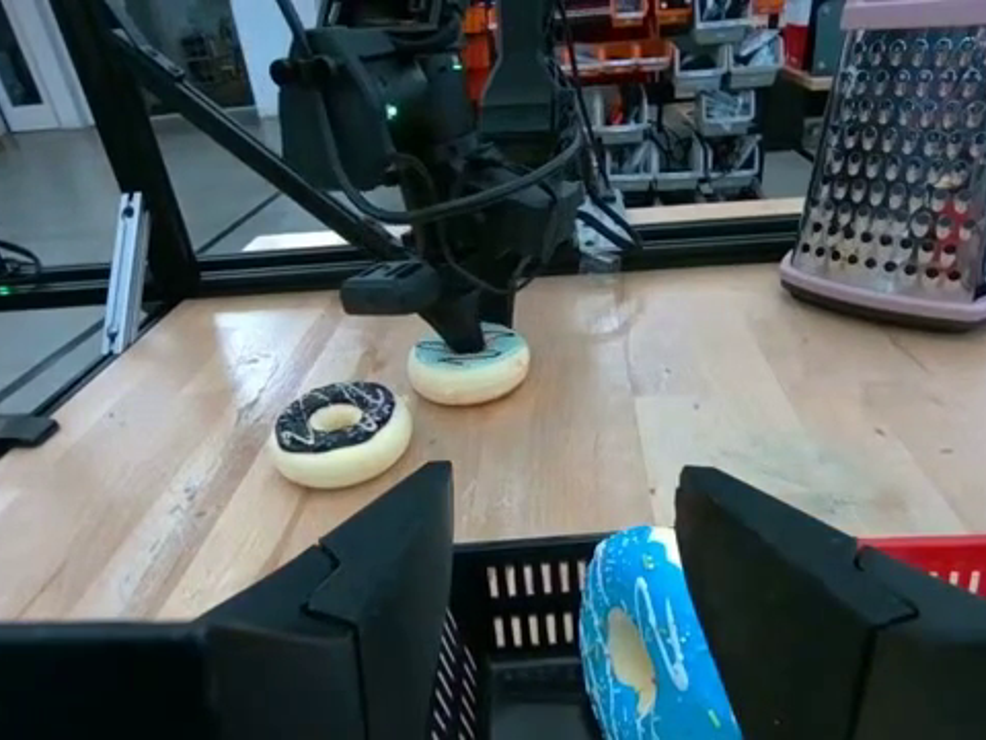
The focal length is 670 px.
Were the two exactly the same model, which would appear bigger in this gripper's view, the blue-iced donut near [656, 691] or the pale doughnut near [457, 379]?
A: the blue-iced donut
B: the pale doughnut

A

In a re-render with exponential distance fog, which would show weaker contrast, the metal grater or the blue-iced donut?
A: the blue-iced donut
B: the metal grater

B

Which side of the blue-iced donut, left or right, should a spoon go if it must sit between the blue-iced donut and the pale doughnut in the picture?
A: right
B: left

B

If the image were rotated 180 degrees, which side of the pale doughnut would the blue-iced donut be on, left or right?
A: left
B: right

A

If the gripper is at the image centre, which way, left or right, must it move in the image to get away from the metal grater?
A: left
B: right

A

